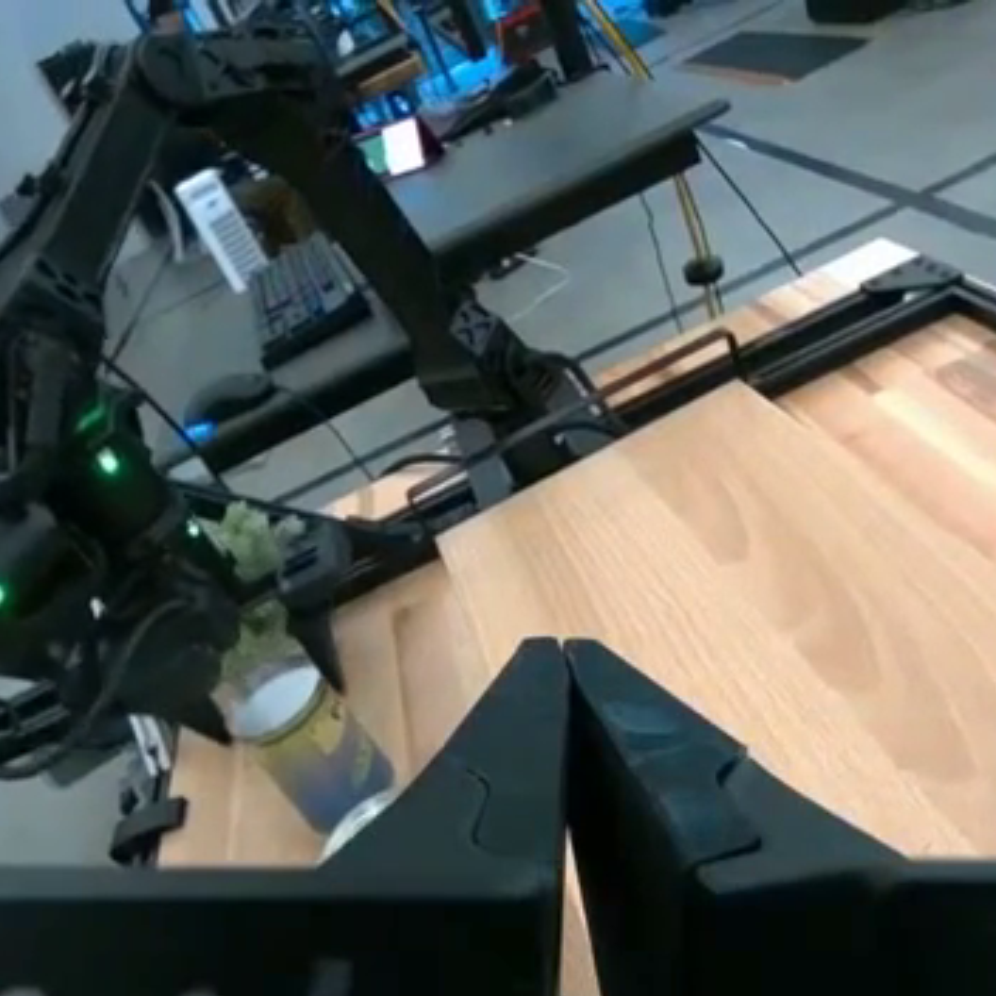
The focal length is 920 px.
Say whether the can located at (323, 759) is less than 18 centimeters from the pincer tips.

no

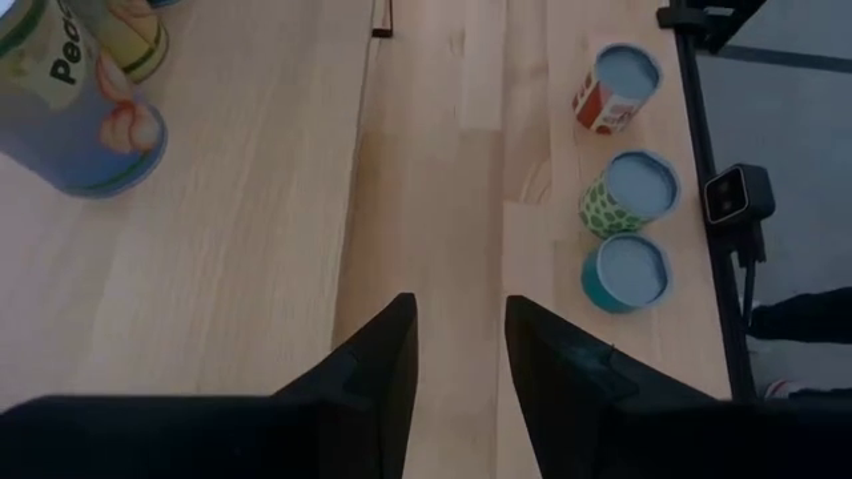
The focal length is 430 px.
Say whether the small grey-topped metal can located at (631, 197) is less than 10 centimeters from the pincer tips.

no

